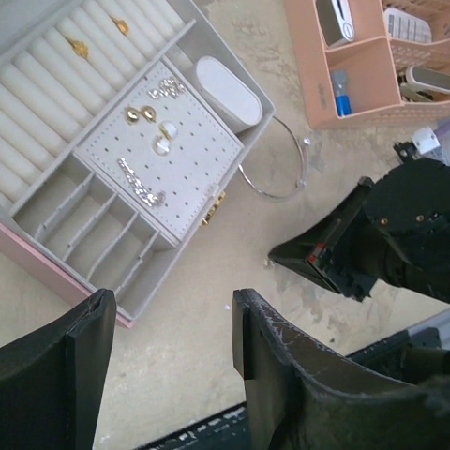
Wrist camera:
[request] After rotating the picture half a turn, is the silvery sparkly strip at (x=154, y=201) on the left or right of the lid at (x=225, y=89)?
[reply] Right
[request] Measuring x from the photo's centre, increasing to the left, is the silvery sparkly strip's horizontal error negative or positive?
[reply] Positive
